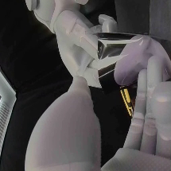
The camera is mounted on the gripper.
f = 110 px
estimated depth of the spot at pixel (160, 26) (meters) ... 0.2
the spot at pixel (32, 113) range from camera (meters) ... 1.2
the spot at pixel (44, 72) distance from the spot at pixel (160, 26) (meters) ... 1.4
